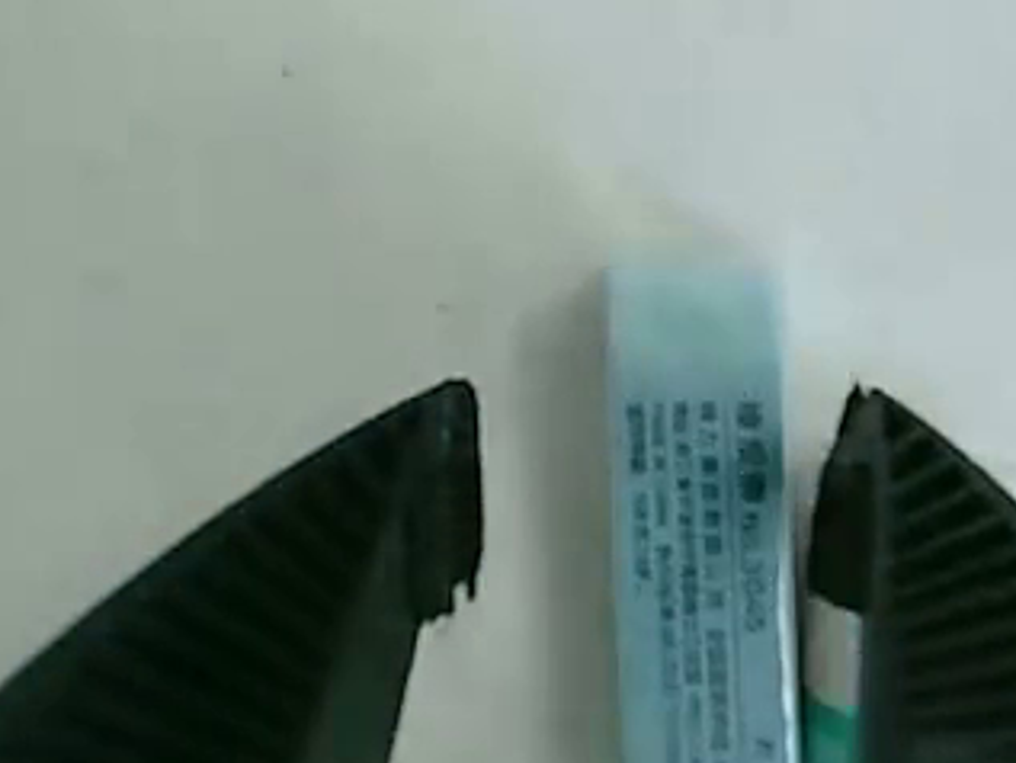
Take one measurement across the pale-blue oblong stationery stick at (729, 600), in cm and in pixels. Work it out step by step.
Real span ≈ 1.6 cm
Edges: (617, 606), (794, 598)
Span in the image = √((794 − 617)² + (606 − 598)²) = 177 px
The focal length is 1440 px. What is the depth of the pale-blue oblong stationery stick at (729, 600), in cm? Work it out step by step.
Depth = focal length × real span / span in the image = 1440 × 1.6 / 177 = 13.0 cm
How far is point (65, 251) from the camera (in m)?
0.146
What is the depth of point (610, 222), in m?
0.144
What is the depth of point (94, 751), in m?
0.087
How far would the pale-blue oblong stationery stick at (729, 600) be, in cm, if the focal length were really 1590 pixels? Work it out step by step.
Depth = focal length × real span / span in the image = 1590 × 1.6 / 177 = 14.4 cm
